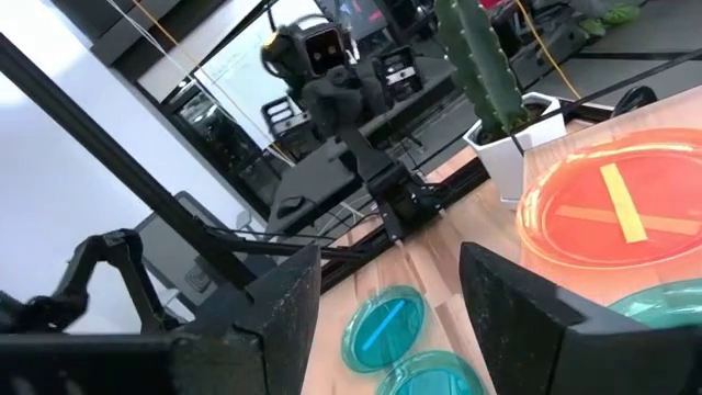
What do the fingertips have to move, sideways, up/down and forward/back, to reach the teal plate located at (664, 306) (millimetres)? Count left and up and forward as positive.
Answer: -164, -73, +70
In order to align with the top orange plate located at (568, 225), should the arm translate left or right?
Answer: right
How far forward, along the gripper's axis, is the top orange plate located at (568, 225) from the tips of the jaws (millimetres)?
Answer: 180
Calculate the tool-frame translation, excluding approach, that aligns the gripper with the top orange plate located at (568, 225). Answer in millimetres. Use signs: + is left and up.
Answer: -170, -73
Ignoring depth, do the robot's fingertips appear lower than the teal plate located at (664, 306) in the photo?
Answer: no
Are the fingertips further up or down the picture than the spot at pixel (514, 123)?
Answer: down
